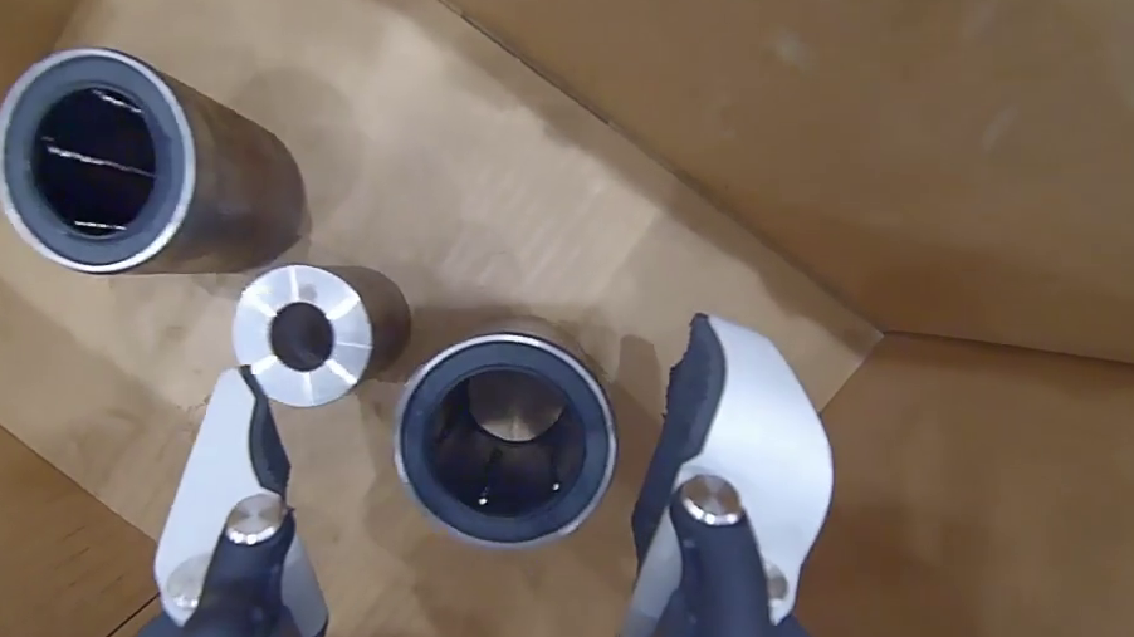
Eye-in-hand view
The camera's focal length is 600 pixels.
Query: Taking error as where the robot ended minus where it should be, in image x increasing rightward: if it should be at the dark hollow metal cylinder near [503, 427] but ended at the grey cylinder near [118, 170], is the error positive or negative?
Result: Negative
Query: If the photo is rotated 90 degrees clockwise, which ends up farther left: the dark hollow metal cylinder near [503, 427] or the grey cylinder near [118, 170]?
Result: The dark hollow metal cylinder
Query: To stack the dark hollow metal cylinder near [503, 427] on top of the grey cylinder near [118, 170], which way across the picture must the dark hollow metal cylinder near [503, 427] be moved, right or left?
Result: Left
